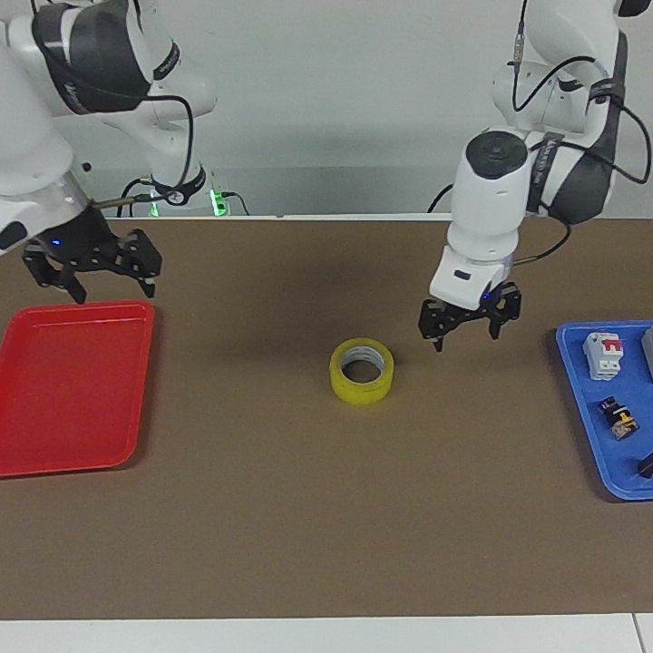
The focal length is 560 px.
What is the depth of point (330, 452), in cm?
92.1
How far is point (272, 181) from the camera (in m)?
1.940
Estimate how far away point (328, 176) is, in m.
1.937
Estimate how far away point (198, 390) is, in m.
0.987
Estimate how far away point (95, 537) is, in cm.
83.6
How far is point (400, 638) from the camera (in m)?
0.767
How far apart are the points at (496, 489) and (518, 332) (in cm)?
32.1
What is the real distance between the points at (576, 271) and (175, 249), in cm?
84.6
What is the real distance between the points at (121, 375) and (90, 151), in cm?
113.6
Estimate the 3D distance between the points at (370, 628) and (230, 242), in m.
0.794
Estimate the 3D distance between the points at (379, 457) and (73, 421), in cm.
52.0
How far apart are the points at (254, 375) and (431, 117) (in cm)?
114.5
